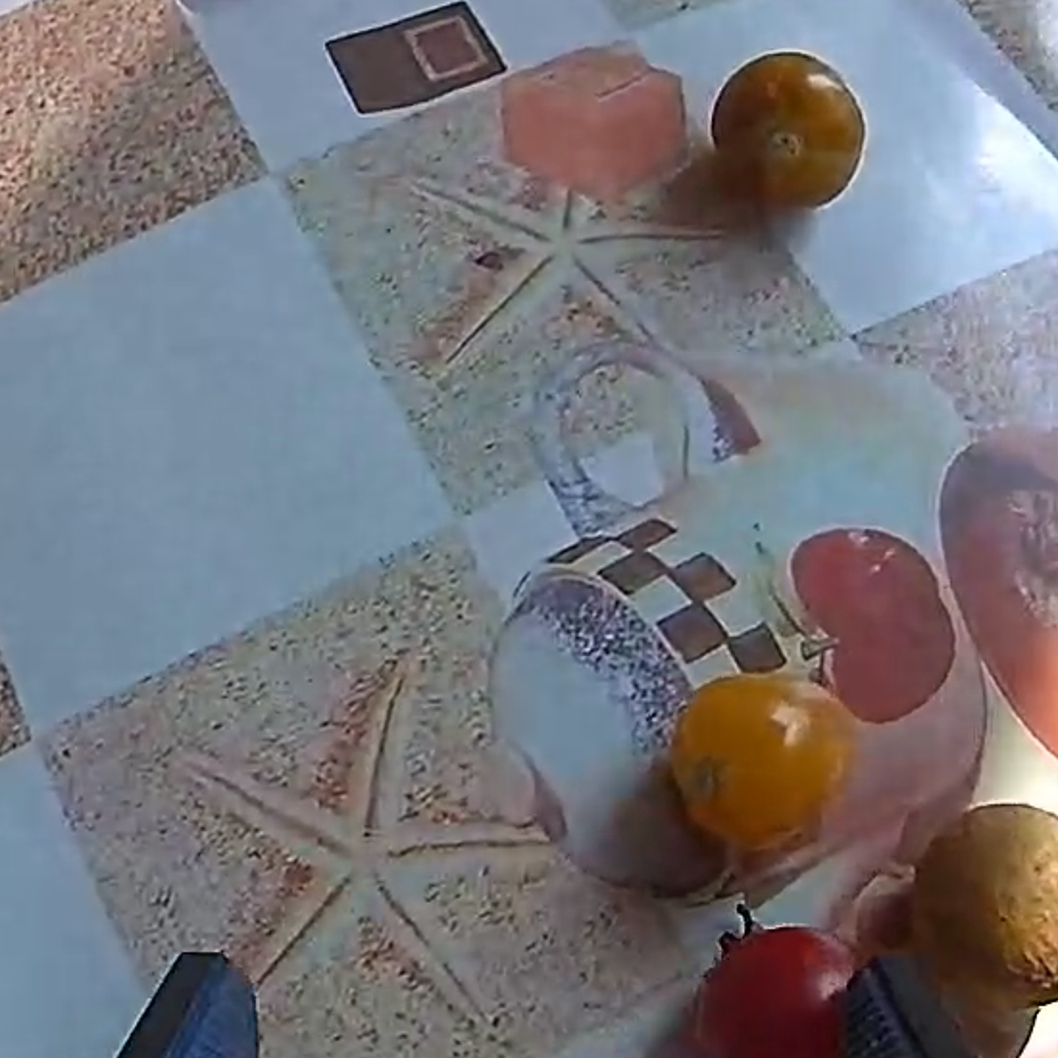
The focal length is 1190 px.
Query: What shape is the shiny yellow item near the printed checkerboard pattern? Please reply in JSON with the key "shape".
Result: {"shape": "round"}
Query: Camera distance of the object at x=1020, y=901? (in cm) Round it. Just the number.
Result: 12
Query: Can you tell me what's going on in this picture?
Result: A gripper is over a surface printed with starfish, checks and fruit, with several small round fruits or tomatoes lying on it.
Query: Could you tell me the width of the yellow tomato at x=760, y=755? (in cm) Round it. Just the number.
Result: 2
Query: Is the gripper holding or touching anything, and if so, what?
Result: Not clearly holding anything; a red tomato is right beside one finger
